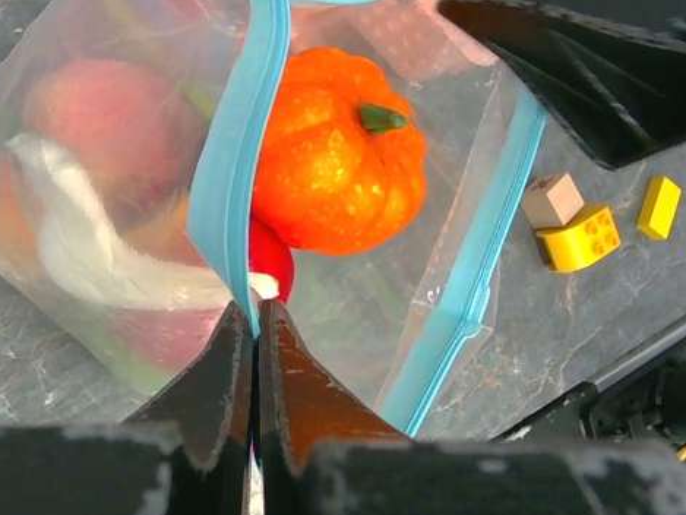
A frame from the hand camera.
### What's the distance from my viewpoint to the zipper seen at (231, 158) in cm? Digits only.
13.1

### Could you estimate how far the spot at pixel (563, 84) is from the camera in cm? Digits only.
20.6

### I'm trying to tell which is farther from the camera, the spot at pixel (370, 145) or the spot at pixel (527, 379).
spot at pixel (527, 379)

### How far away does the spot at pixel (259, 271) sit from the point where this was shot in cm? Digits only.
22.1

